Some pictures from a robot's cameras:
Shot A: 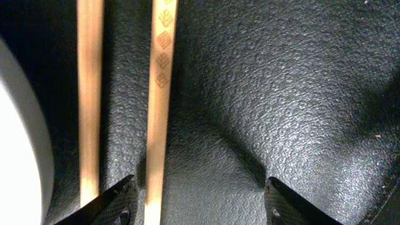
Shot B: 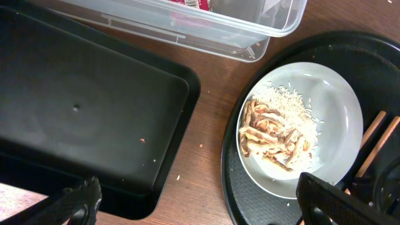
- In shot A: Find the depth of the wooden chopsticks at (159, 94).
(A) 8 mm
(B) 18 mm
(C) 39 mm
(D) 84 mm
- D
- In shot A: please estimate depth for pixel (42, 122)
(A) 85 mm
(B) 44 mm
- A
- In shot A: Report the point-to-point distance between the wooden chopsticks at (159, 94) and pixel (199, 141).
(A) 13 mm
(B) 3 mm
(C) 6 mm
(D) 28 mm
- D
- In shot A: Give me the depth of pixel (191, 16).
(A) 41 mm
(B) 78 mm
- B
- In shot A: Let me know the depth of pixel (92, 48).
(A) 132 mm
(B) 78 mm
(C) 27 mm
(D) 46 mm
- B
